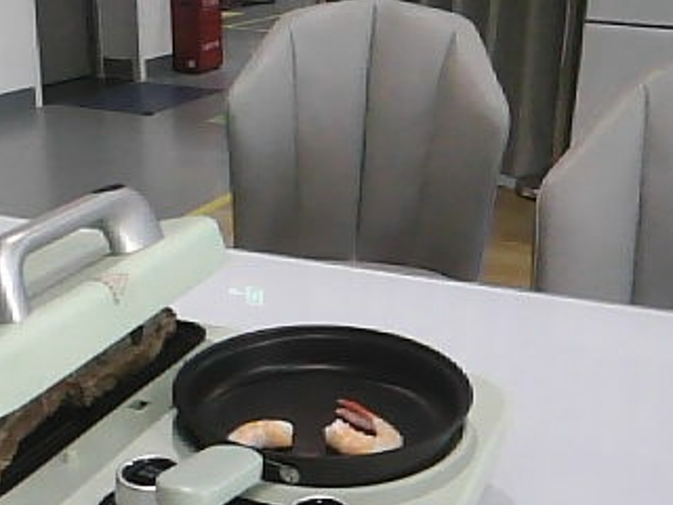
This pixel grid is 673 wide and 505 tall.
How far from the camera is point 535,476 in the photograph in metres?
0.631

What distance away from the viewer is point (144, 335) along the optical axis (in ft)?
2.089

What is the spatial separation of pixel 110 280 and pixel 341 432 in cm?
14.4

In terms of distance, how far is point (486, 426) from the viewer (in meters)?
0.569

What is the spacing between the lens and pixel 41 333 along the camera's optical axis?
48.5 cm

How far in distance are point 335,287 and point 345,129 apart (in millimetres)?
954

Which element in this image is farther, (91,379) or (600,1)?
(600,1)

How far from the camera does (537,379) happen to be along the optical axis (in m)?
0.765

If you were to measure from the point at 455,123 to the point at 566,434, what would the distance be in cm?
112.9

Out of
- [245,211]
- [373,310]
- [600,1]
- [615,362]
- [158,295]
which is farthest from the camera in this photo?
[600,1]

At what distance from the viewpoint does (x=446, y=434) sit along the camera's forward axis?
1.697 ft

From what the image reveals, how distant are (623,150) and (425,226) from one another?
0.569 meters

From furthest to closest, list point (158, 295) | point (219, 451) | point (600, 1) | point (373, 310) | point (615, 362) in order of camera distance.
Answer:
point (600, 1) > point (373, 310) > point (615, 362) > point (158, 295) > point (219, 451)

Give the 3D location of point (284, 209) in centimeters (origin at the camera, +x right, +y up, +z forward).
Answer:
(-9.2, 7.6, 184.2)

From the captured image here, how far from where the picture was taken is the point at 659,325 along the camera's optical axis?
0.870 m

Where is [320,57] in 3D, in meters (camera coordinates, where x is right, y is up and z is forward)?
(-0.028, 0.340, 1.839)

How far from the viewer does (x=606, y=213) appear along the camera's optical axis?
1301mm

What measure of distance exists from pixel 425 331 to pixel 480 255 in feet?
3.133

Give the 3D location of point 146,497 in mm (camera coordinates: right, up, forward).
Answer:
(-85, -110, 457)

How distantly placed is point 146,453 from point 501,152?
4.176 feet

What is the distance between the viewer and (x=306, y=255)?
6.210 ft

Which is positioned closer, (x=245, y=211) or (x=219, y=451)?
(x=219, y=451)

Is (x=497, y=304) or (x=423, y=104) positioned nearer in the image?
(x=497, y=304)
